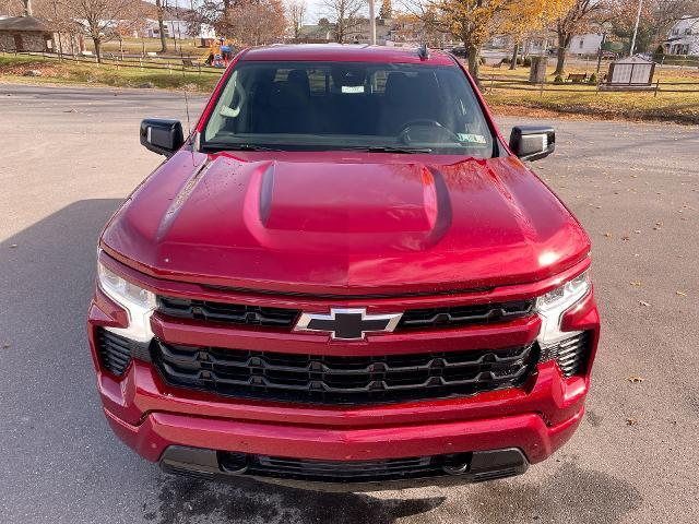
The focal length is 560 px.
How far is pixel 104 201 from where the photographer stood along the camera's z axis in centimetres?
703

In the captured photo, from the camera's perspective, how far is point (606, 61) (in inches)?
2169

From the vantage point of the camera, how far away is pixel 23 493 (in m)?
2.51

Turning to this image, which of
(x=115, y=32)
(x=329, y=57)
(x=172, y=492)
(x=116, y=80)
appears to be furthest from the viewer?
(x=115, y=32)

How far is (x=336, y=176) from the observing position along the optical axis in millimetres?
2449

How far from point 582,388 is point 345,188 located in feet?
3.98

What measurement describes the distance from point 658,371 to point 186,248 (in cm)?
316

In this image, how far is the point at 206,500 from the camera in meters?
2.51

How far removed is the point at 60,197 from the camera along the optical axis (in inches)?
283

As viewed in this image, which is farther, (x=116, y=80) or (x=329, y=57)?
(x=116, y=80)

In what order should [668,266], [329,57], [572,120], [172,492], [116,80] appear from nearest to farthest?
1. [172,492]
2. [329,57]
3. [668,266]
4. [572,120]
5. [116,80]

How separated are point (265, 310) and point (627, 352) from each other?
9.80 feet

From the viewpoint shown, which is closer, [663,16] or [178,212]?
[178,212]

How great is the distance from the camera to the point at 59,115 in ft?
50.1

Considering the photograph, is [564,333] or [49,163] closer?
[564,333]

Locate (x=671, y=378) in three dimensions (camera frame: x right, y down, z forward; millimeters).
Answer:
(2041, 738, 3557)

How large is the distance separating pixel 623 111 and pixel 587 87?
7.96 m

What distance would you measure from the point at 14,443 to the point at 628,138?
14487 millimetres

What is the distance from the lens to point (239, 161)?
8.98 feet

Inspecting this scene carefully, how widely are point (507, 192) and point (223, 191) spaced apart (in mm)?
1197

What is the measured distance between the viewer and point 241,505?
2.49 metres

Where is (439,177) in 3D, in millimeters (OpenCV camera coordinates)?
(405, -380, 2518)

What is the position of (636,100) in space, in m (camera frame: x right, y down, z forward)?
(10.48, -5.89, 20.48)
